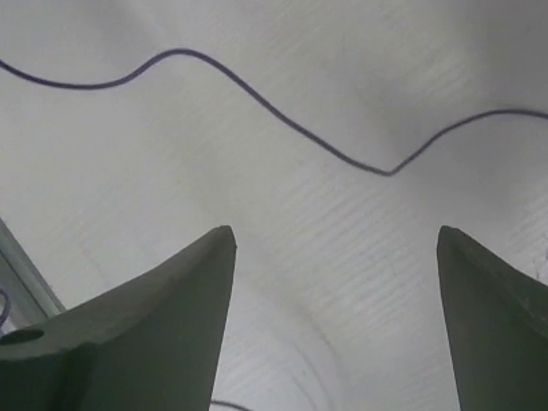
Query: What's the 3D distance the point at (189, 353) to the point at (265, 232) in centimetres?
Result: 14.3
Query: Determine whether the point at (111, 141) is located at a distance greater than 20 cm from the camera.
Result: yes
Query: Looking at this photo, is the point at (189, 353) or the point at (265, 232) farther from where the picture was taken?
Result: point at (265, 232)
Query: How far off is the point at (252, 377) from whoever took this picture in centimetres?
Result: 27.4
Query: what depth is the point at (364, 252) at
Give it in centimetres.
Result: 23.7
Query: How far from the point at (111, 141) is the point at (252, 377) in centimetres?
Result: 13.9
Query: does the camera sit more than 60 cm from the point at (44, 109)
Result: no
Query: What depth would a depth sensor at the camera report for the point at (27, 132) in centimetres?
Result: 29.2
